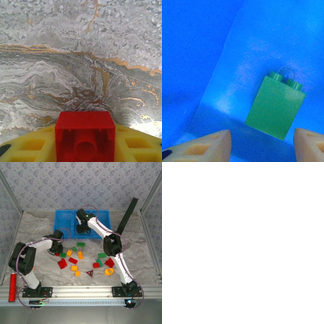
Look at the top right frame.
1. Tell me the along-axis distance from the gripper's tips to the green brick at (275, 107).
0.6 inches
